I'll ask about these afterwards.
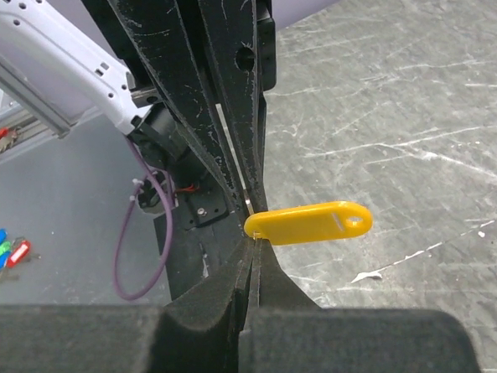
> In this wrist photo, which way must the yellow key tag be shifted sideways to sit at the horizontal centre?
Left.
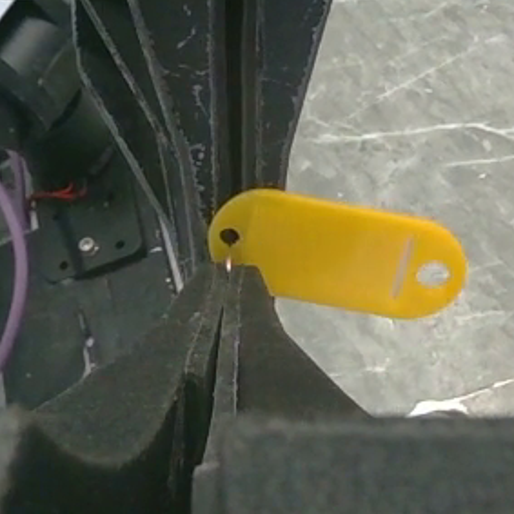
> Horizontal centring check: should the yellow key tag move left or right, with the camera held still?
Left.
